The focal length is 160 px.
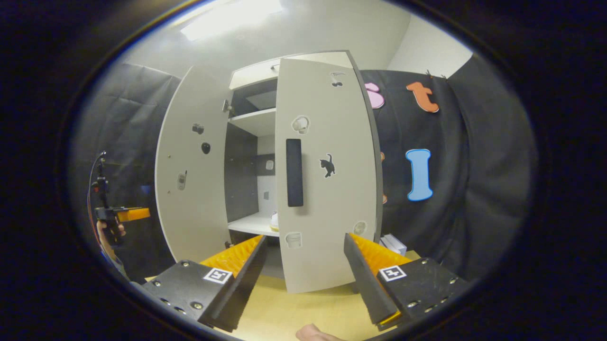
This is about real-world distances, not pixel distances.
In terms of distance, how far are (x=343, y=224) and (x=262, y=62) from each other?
0.77 metres

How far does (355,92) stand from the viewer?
38.1cm

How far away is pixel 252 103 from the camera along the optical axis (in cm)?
66.4

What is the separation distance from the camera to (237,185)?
0.58m

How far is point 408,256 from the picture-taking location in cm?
60.5

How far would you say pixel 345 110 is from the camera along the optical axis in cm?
37.1

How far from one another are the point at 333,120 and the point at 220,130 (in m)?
0.39

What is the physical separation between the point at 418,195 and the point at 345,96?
70.0 cm

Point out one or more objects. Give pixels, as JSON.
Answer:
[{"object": "white shoe", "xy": [274, 221]}, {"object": "small black cat sticker", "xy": [327, 166]}]

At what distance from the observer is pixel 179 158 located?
0.961ft

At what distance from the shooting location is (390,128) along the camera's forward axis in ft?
2.31

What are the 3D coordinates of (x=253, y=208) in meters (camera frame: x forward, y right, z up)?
(0.699, -0.249, -0.191)

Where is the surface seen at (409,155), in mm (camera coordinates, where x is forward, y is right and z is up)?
(674, 571, 117)

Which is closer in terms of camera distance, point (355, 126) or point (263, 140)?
point (355, 126)

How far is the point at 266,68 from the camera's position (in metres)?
0.47

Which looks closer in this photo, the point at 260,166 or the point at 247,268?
the point at 247,268

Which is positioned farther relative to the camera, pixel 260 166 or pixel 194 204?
pixel 260 166

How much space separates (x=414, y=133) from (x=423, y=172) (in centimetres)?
25.1
